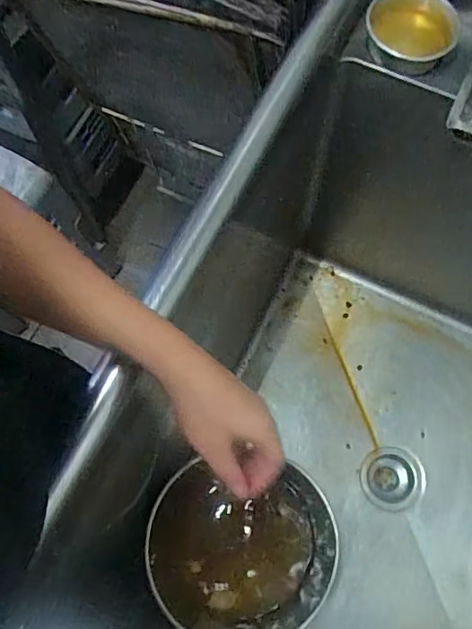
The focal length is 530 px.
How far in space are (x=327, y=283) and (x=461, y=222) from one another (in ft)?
0.93

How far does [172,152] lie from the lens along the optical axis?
0.98 meters

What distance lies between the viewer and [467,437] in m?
1.06

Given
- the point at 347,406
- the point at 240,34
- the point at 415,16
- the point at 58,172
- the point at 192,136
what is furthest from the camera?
the point at 58,172

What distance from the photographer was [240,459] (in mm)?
416

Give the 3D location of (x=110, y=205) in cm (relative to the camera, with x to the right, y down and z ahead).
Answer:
(-29.6, -25.7, 128.6)

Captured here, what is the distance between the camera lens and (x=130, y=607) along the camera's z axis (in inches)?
27.66

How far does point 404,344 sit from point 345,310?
139 millimetres

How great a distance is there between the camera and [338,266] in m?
1.15

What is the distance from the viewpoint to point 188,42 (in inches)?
25.61

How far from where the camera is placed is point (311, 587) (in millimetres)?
880

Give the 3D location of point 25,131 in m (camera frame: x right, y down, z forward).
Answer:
(-0.446, -0.387, 1.159)

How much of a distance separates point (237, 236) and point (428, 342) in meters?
0.46

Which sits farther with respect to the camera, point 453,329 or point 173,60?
point 453,329

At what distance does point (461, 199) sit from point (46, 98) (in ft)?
2.55

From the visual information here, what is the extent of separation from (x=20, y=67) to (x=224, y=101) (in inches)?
16.63

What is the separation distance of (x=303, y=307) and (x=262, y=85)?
0.54 metres

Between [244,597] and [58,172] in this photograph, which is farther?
[58,172]

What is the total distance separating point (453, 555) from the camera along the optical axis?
96.9 cm

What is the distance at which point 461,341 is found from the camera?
1.08 m

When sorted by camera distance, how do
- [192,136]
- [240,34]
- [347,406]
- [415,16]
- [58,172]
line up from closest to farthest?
[240,34] → [415,16] → [192,136] → [347,406] → [58,172]

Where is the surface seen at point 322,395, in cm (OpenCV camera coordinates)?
(17.5, 16.3, 106.1)

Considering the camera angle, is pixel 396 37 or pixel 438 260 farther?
pixel 438 260
